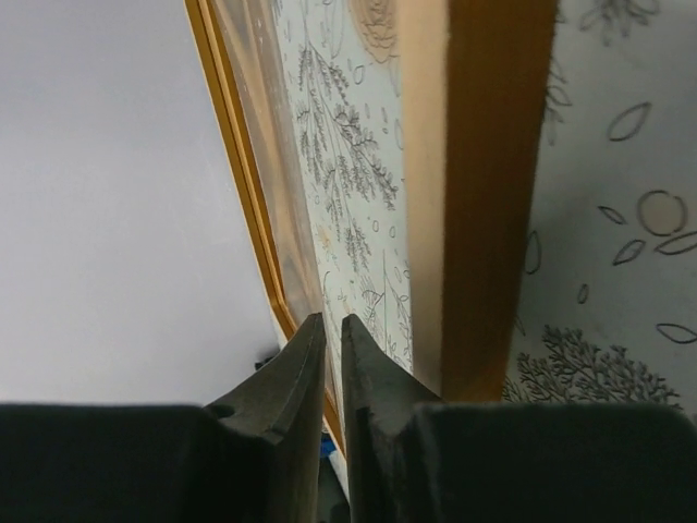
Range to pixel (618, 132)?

2.8 in

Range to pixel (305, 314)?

16.4 in

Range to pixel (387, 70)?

5.2 in

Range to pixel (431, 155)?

3.4 in

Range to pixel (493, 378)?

4.8 in

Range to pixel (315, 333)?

4.8 in

